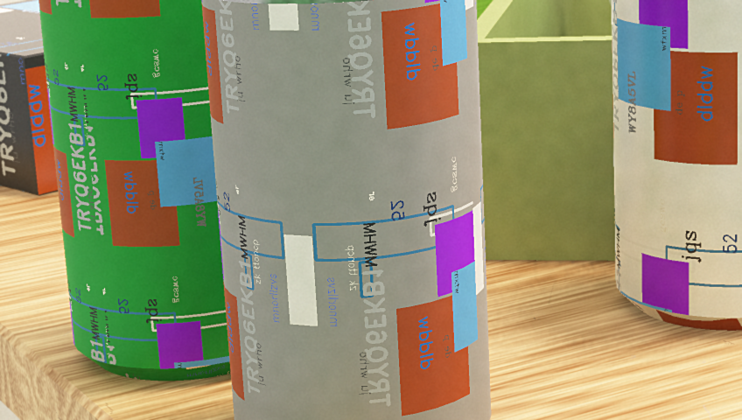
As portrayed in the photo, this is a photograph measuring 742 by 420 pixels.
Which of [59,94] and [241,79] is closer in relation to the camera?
[241,79]

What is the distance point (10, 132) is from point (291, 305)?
0.34 m

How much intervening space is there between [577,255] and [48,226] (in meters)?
0.21

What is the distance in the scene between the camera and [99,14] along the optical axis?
45.7cm

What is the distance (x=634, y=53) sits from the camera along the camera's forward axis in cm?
49.5

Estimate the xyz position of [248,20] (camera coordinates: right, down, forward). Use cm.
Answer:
(-2.8, -4.3, 38.9)

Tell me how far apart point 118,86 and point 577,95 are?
170 millimetres

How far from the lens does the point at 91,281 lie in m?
0.48

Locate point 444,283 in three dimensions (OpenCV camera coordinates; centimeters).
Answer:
(1.8, 1.7, 40.6)

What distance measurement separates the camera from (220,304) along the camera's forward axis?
479 millimetres

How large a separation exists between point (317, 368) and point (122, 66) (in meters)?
0.11

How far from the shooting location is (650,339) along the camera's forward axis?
501 millimetres

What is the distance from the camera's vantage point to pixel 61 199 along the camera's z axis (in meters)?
0.49

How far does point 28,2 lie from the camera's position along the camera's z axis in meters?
0.84

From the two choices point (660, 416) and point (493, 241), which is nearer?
point (660, 416)

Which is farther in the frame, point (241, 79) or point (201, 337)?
point (201, 337)

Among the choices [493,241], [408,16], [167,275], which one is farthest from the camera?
[493,241]

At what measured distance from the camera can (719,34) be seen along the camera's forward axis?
477 mm

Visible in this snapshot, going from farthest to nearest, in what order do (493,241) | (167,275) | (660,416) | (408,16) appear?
(493,241) → (167,275) → (660,416) → (408,16)

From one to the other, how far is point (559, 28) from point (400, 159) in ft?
1.54

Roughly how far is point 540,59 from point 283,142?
18.9 cm

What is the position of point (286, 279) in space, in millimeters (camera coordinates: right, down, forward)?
(-20, 16, 401)

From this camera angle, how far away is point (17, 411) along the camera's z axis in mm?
541
